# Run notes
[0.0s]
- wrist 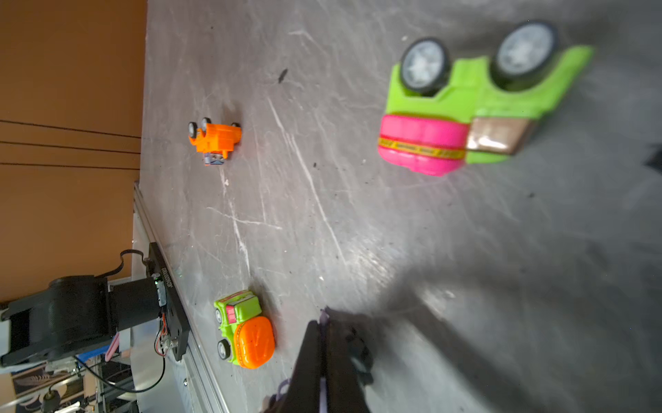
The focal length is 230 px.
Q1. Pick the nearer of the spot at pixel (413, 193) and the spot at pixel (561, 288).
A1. the spot at pixel (561, 288)

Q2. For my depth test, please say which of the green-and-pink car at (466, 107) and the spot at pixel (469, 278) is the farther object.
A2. the spot at pixel (469, 278)

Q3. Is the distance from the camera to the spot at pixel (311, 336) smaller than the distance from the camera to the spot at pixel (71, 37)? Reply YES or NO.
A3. YES

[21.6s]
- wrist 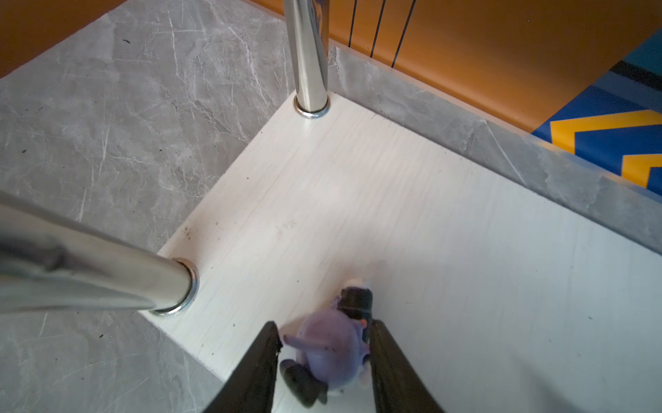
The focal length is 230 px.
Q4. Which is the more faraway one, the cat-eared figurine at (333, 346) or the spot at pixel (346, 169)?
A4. the spot at pixel (346, 169)

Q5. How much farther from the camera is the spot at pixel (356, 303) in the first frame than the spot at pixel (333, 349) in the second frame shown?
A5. 2.6 centimeters

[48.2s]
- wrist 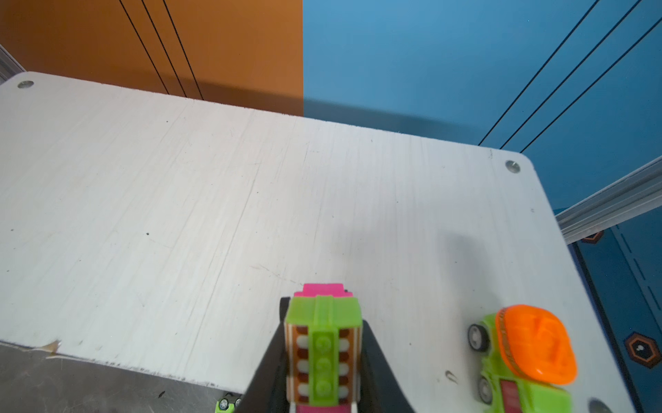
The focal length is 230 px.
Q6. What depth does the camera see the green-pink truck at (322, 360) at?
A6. around 6.6 centimeters

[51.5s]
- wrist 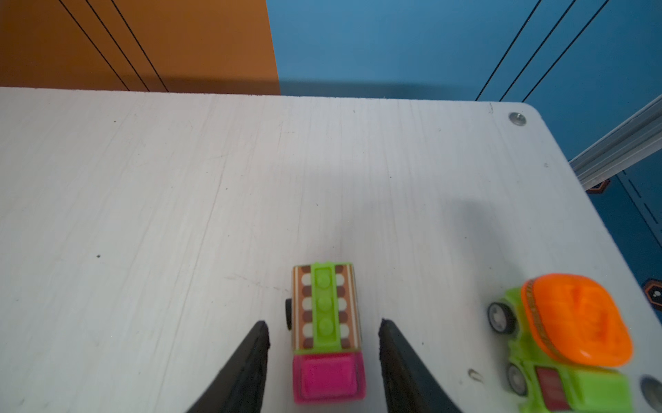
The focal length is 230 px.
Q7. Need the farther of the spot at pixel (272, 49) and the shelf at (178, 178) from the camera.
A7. the spot at pixel (272, 49)

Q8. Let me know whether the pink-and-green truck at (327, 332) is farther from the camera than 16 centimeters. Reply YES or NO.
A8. NO

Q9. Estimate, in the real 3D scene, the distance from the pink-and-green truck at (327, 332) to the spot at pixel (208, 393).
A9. around 3.8 centimeters

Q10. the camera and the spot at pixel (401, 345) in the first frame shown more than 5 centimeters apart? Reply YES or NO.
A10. YES

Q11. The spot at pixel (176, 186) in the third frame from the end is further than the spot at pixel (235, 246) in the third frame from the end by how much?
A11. around 8.5 centimeters

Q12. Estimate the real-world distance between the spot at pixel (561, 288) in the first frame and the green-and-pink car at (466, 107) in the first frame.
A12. around 6.0 centimeters

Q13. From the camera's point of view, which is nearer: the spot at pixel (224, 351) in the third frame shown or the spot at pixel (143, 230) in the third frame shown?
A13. the spot at pixel (224, 351) in the third frame shown

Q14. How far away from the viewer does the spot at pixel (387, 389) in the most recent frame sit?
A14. around 8.5 centimeters

